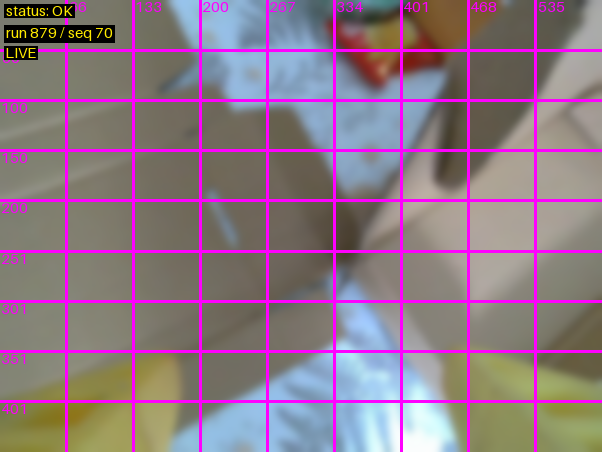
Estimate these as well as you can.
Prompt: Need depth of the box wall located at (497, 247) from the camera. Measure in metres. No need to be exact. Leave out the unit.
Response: 0.33

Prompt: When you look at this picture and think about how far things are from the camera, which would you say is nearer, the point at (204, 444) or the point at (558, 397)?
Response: point at (558, 397)

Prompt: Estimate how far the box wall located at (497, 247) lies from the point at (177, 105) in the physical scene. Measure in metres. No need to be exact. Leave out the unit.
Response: 0.30

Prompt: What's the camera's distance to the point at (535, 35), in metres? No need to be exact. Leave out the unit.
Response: 0.07

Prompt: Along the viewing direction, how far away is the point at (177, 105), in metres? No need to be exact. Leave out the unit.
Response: 0.33

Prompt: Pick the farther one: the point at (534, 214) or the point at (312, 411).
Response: point at (534, 214)

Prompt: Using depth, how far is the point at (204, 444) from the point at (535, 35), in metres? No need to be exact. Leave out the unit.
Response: 0.28

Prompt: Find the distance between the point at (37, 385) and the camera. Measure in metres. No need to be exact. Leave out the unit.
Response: 0.25

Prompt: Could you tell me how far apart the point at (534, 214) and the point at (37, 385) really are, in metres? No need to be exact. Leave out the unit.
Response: 0.41

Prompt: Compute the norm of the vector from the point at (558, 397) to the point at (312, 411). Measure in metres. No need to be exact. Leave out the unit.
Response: 0.23

